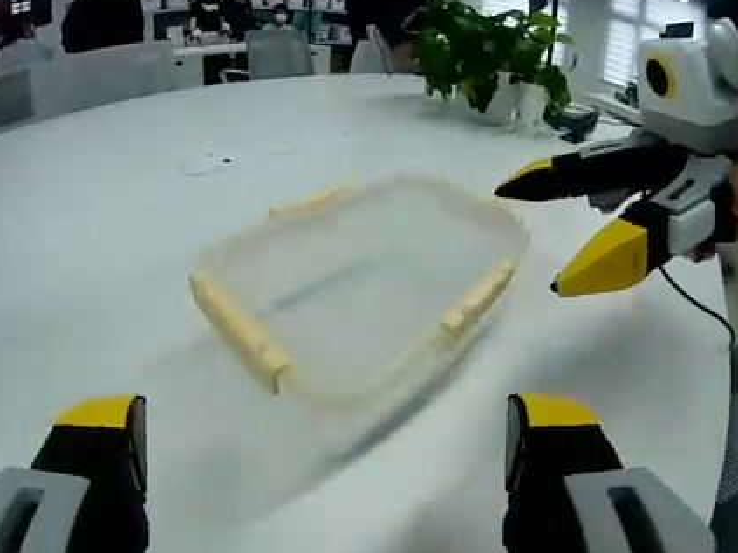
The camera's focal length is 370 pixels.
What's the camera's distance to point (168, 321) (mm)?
211 mm
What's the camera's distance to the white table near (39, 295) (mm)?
200 mm
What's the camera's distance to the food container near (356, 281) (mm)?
269 mm
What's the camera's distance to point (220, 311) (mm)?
131 mm
